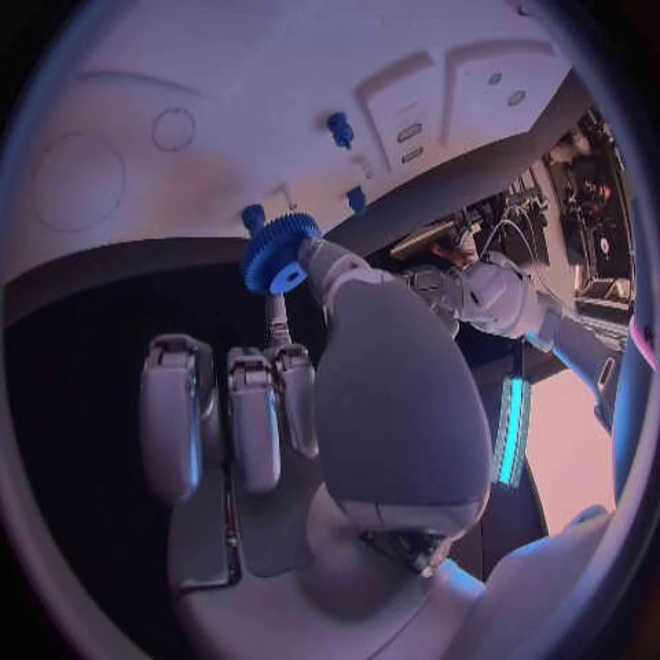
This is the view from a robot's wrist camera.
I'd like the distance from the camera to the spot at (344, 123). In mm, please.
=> 96 mm
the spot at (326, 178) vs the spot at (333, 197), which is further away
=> the spot at (333, 197)
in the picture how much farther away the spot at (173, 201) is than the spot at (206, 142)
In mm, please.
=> 21 mm
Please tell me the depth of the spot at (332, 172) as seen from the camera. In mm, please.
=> 155 mm
